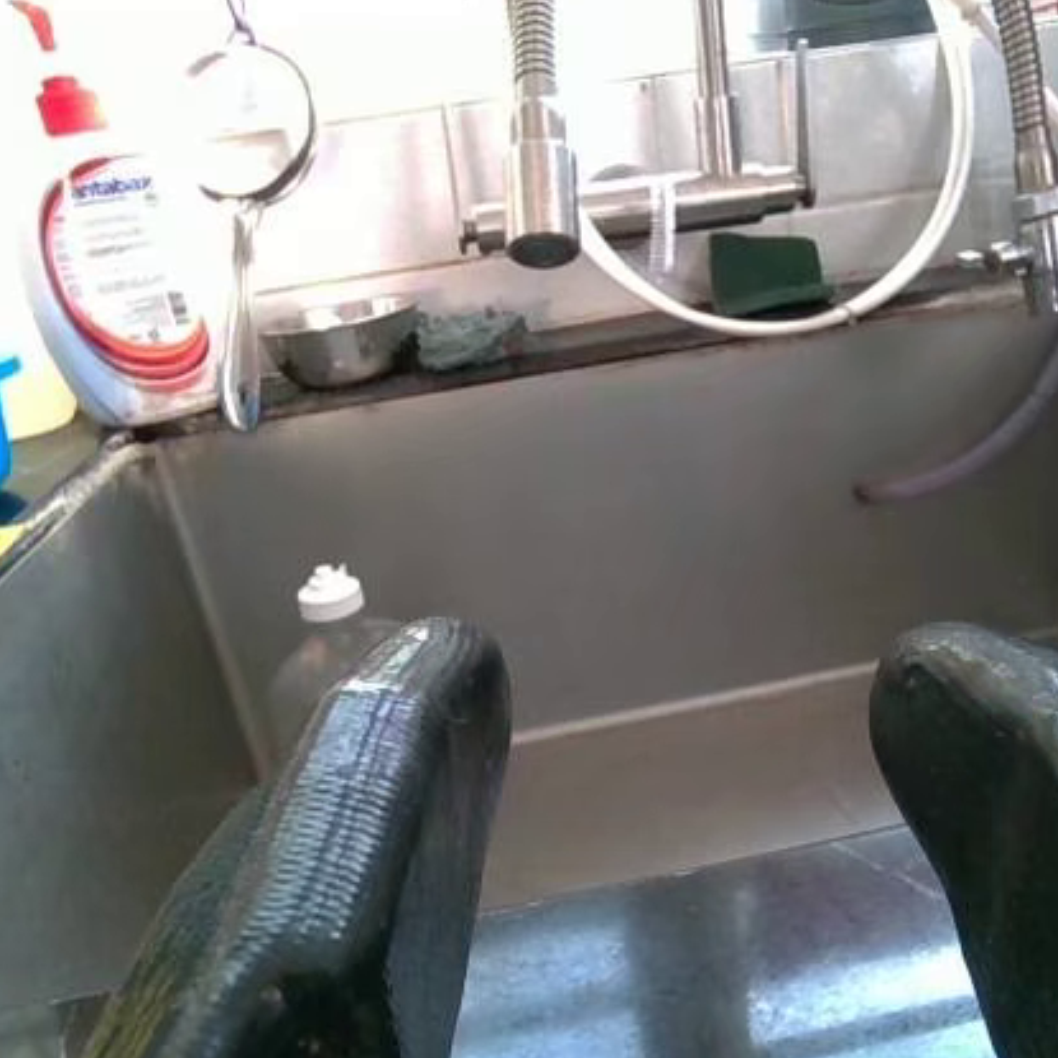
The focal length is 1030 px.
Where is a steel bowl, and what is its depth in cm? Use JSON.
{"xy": [337, 342], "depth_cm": 51.7}
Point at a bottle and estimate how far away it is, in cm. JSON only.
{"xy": [105, 263], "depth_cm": 47.9}
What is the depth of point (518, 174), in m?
0.310
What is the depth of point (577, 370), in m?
0.530
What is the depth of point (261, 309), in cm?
53.3
